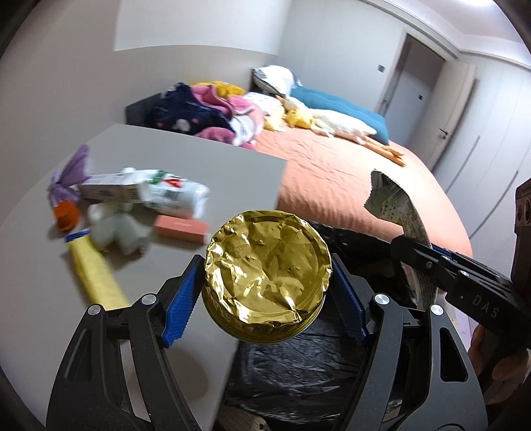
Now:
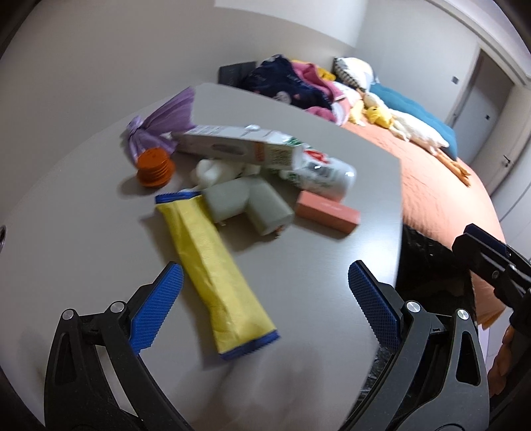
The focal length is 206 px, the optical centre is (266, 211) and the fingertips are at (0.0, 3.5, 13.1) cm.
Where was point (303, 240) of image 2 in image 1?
[164, 254]
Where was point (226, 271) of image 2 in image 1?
[102, 283]
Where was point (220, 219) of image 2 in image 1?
[102, 248]
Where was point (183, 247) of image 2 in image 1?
[80, 270]
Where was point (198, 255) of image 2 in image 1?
[85, 275]
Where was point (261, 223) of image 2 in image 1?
[123, 247]
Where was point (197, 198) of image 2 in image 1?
[89, 235]
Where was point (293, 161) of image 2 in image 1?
[140, 196]
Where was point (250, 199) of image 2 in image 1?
[117, 230]
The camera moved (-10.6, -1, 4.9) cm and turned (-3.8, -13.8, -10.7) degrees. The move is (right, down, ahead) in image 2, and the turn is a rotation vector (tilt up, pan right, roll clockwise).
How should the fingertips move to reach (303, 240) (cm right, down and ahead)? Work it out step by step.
In image 1: (164, 254)
Lens distortion: too large to triangulate
Estimated depth: about 19.0 cm
Right of the camera = (x - centre x) * depth / focal length = (303 - 266) * 19.0 / 206 = 3.4 cm
Down from the camera = (y - centre y) * depth / focal length = (240 - 211) * 19.0 / 206 = 2.7 cm
Offset = (right, down, depth) - fingertips = (3.4, 2.7, 19.0) - (0.0, 3.5, 13.1) = (3.4, -0.8, 5.9) cm
Would closing now pinch that exact spot? no
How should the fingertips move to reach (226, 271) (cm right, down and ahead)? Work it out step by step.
In image 1: (102, 283)
Lens distortion: too large to triangulate
Estimated depth: about 14.1 cm
Right of the camera: about -2.9 cm
Down from the camera: about 4.2 cm
Offset = (right, down, depth) - fingertips = (-2.9, 4.2, 14.1) - (0.0, 3.5, 13.1) = (-2.9, 0.7, 1.0) cm
Would closing now pinch that exact spot? maybe
